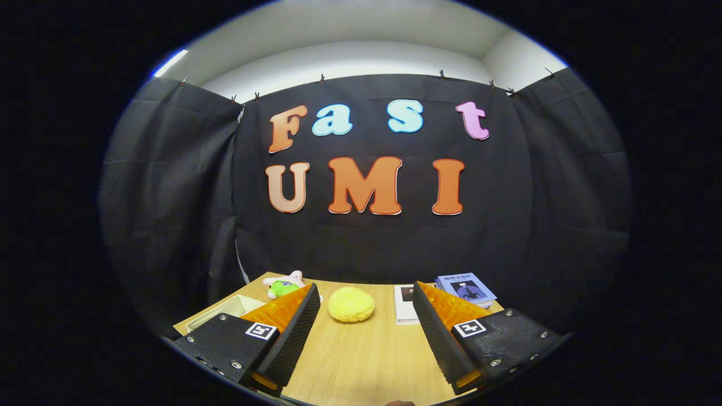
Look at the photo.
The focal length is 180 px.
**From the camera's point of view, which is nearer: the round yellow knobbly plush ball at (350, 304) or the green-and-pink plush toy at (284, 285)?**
The round yellow knobbly plush ball is in front.

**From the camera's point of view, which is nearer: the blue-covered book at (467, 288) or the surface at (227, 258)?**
The blue-covered book at (467, 288) is in front.

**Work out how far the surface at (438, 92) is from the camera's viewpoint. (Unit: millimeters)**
It's 802 millimeters away.

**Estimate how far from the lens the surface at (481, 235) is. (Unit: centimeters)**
Estimated at 80.9 centimeters.

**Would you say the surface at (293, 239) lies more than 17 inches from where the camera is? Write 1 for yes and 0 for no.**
1

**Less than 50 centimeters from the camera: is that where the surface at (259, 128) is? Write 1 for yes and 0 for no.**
0

